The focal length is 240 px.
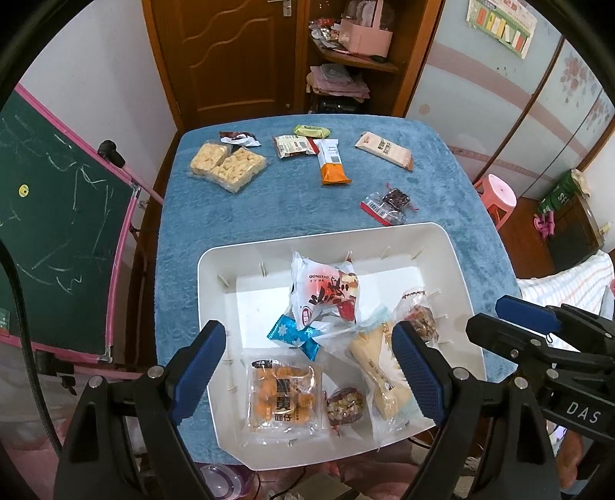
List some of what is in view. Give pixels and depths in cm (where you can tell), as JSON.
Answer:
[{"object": "brown-and-white sachet", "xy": [293, 146], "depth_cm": 42.3}, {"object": "brown wooden door", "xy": [226, 58]}, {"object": "orange biscuit pack", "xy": [282, 398], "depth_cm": 23.6}, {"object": "dark red wrapper", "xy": [238, 137], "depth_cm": 42.1}, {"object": "green chalkboard", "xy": [50, 215]}, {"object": "orange-and-white bar", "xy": [332, 160], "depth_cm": 40.9}]

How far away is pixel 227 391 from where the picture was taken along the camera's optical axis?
0.790 feet

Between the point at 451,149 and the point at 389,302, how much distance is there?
3.865 feet

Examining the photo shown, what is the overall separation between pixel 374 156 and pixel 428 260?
0.256 m

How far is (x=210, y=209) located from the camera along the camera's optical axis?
1.229 ft

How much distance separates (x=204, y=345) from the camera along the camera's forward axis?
0.296 feet

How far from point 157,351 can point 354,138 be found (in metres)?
0.553

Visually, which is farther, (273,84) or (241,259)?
(273,84)

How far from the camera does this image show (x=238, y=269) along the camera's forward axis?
11.82 inches

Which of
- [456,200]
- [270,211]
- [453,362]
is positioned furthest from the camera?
[456,200]

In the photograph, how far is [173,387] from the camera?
65 mm

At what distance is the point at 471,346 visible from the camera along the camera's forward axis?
23.4 cm

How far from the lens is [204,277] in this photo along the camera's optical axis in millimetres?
251

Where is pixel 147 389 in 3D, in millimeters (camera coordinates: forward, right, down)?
(61, -56, 46)

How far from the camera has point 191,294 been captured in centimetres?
31.6

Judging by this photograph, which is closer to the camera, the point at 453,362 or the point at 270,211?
the point at 453,362

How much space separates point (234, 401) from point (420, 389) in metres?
0.247

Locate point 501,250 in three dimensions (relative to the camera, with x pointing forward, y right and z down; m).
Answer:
(0.377, 0.418, -0.022)
